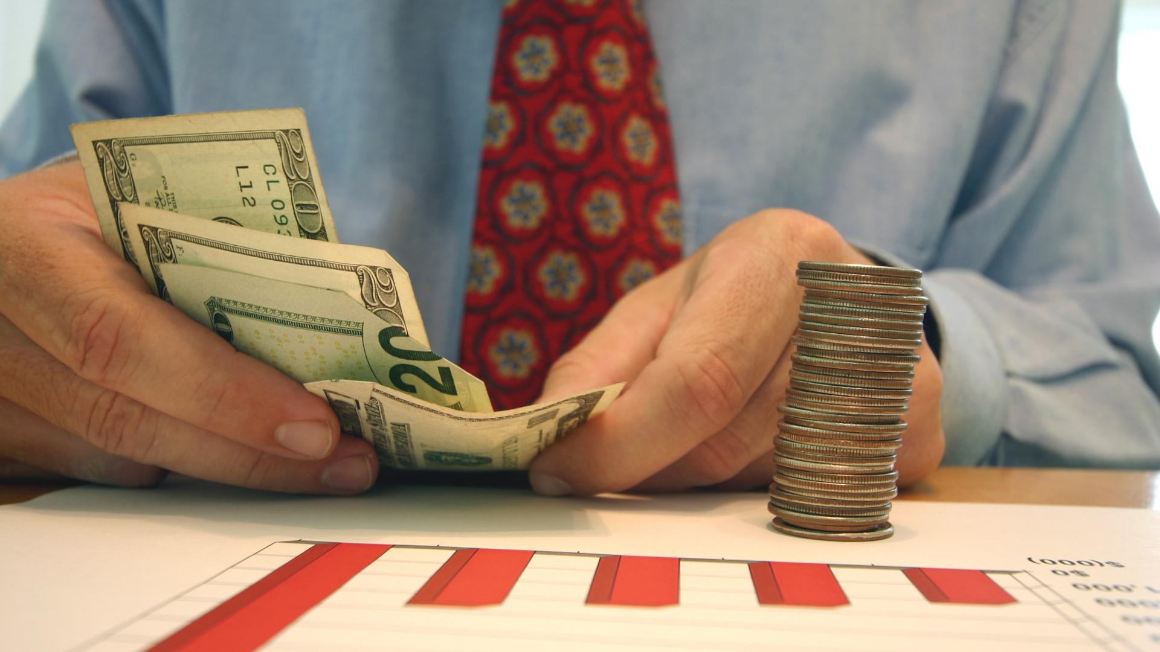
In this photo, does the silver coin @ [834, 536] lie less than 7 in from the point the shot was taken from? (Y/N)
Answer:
N
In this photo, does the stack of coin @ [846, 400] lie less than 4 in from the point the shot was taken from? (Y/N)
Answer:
N
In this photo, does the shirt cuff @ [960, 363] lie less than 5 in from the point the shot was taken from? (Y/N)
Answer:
N
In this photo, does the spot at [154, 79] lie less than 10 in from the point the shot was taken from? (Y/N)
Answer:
N
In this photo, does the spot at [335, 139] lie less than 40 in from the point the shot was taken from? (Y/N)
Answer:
Y
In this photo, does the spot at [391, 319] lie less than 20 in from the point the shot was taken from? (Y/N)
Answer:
Y
